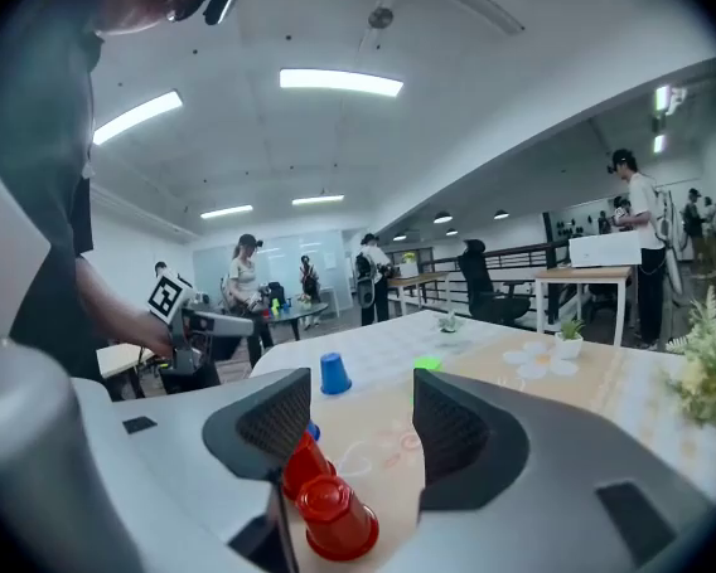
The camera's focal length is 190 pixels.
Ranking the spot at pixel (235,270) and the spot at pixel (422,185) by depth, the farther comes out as the spot at pixel (422,185).
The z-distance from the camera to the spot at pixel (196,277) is 4.2 metres.
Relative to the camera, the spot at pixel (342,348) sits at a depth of 0.7 metres.
